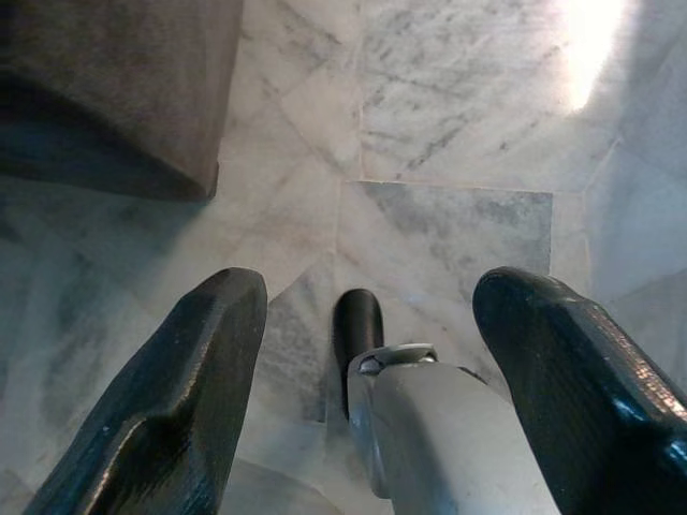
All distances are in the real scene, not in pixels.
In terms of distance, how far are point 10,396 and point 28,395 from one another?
2.6cm

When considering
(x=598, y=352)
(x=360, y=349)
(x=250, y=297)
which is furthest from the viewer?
(x=360, y=349)

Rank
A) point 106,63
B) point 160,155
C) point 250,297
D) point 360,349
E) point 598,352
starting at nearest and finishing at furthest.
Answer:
point 598,352 < point 250,297 < point 106,63 < point 160,155 < point 360,349

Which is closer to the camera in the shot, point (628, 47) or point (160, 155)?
point (160, 155)

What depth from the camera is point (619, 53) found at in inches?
25.87

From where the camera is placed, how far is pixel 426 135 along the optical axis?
65.5 centimetres

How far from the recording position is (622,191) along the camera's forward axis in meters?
0.651

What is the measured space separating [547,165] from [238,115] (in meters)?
0.470

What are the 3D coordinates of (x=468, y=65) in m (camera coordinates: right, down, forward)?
(0.183, -0.290, 0.657)

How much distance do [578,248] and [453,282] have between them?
0.194 metres

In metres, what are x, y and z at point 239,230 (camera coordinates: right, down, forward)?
(-0.160, -0.041, 0.650)

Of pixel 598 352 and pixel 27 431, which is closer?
pixel 598 352

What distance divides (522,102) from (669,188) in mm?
255

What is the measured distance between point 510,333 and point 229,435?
5.8 centimetres

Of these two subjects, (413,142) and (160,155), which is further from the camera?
(413,142)

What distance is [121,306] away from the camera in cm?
64.2

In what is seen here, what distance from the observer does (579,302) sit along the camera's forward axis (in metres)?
0.077

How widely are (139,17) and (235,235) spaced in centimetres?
41.5

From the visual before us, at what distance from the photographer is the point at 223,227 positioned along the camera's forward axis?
650 millimetres

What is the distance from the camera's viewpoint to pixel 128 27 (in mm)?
243

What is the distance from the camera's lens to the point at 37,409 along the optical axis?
638 mm

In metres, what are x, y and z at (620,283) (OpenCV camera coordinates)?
(0.409, 0.039, 0.649)

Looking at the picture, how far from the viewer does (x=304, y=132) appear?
2.150 feet
